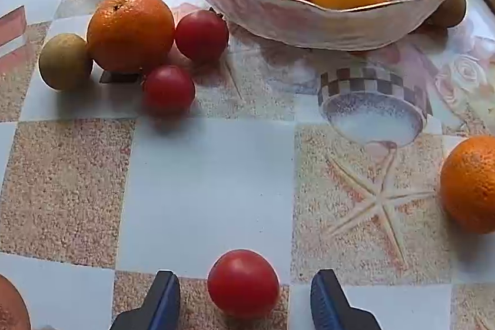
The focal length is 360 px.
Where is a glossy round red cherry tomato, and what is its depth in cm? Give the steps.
Position in the image: (169, 89)
Edge pixels: (167, 64), (170, 114)
Span in the image = sqrt((170 - 167)^2 + (114 - 64)^2) = 50 px
Actual span ≈ 2.0 cm
Distance from the camera = focal length * actual span / span in the image = 360 * 2.0 / 50 = 14.4 cm
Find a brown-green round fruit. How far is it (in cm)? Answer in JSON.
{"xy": [64, 63], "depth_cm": 13.3}
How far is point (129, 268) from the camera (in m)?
0.13
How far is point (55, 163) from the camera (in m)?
0.14
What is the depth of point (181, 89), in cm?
13.4
